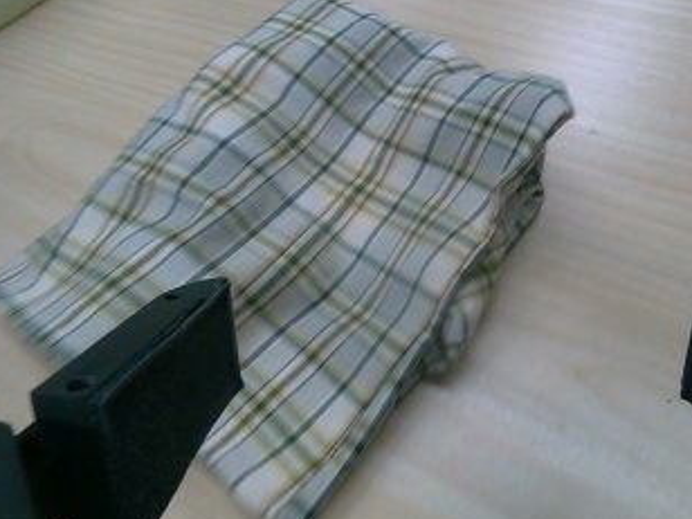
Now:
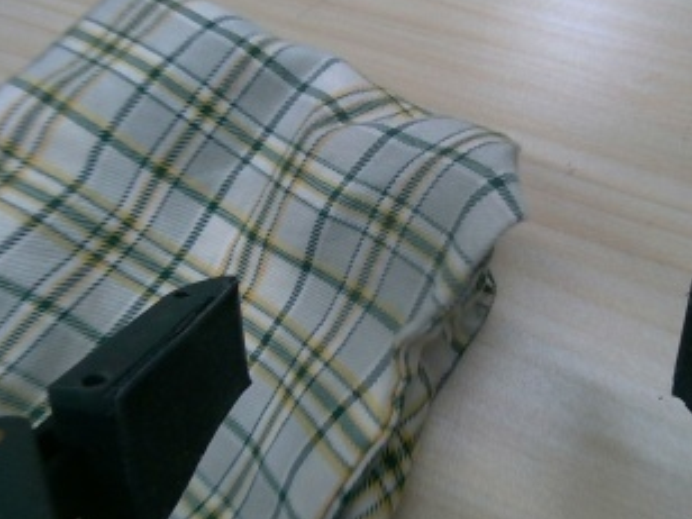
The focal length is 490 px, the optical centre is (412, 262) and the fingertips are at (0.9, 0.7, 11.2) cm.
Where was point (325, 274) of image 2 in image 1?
[439, 161]
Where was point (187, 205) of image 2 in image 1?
[343, 124]
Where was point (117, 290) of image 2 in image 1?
[296, 173]
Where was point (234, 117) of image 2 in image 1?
[377, 72]
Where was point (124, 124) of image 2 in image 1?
[309, 70]
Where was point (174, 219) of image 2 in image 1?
[333, 132]
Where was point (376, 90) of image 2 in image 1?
[469, 60]
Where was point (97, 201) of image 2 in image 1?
[288, 116]
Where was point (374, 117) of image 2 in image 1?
[470, 72]
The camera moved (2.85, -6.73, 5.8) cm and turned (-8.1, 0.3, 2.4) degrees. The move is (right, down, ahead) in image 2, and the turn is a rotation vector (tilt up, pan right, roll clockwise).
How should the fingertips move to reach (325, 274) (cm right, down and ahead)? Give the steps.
In image 1: (439, 161)
Lens distortion: small
Without the rotation = (439, 161) rotated by (8.1, -0.3, -2.4) degrees = (432, 85)
Parallax in y = 85 - 274 = -189 px
Pixels from centre = 85 - 262 = -177 px
Depth = (focal length * move down - pixels from centre * move ahead) / parallax = (490 * (-6.73) - (-177) * 5.8) / (-189) = (-3297.7 - (-1026.6)) / (-189) = -2271.1 / (-189) = 12.0 cm
Right of the camera = (x - centre x) * depth / focal length = (325 - 412) * 12.0 / 490 = -2.1 cm
Down from the camera = (y - centre y) * depth / focal length = (274 - 262) * 12.0 / 490 = 0.3 cm
From the fingertips = (right, down, depth) - fingertips = (-2.1, 0.3, 12.0) - (0.9, 0.7, 11.2) = (-3.0, -0.4, 0.8) cm
Between the fingers? maybe
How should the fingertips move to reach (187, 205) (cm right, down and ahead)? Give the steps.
In image 1: (343, 124)
Lens distortion: small
Without the rotation = (343, 124) rotated by (8.1, -0.3, -2.4) degrees = (329, 49)
Parallax in y = 49 - 205 = -156 px
Pixels from centre = 49 - 262 = -213 px
Depth = (focal length * move down - pixels from centre * move ahead) / parallax = (490 * (-6.73) - (-213) * 5.8) / (-156) = (-3297.7 - (-1235.4)) / (-156) = -2062.3 / (-156) = 13.2 cm
Right of the camera = (x - centre x) * depth / focal length = (187 - 412) * 13.2 / 490 = -6.1 cm
Down from the camera = (y - centre y) * depth / focal length = (205 - 262) * 13.2 / 490 = -1.5 cm
From the fingertips = (right, down, depth) - fingertips = (-6.1, -1.5, 13.2) - (0.9, 0.7, 11.2) = (-7.0, -2.2, 2.0) cm
Between the fingers? no
